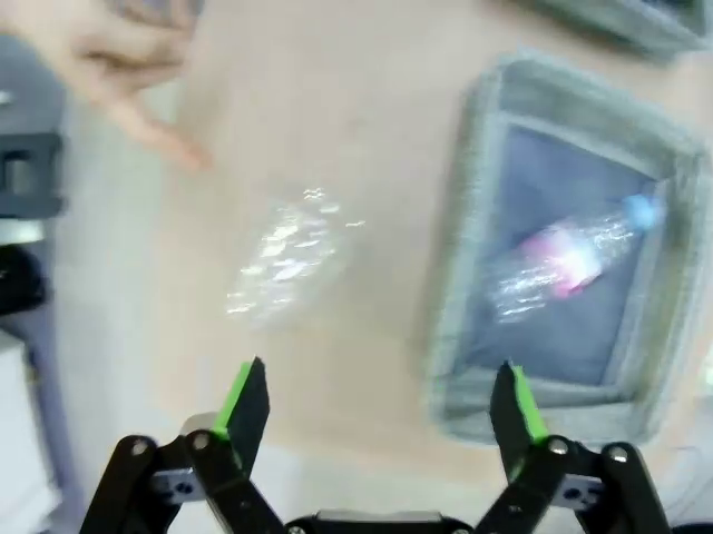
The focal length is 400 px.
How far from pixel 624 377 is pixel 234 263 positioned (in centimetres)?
38.0

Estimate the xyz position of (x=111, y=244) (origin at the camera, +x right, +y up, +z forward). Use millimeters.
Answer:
(-911, 106, 1281)

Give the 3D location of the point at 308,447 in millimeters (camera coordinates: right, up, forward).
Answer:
(-52, -172, 371)

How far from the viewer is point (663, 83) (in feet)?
0.95

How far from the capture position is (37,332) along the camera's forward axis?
139.3 cm

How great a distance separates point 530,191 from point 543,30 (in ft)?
0.51

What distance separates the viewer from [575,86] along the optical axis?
0.24 metres

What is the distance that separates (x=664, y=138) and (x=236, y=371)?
1.447ft

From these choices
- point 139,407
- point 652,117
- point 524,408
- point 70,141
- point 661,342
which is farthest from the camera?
point 139,407

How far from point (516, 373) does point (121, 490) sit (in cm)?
11.7

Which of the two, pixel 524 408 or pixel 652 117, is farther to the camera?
pixel 652 117

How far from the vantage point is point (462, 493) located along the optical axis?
1.219 ft

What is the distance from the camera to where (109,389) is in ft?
4.63

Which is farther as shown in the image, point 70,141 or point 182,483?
point 70,141

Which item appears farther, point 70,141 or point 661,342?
point 70,141

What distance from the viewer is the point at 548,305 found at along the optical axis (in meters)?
0.32

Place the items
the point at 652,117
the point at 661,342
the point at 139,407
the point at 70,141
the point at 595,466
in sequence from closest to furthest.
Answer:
the point at 595,466 < the point at 652,117 < the point at 661,342 < the point at 70,141 < the point at 139,407

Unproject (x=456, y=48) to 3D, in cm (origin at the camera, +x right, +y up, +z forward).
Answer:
(8.1, 19.3, 30.3)

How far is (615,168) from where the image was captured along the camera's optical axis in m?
0.30

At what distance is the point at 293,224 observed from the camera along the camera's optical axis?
1.101ft

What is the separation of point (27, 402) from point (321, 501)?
74.70 inches

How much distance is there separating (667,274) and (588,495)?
308 millimetres

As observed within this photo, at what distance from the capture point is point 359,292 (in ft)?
1.11
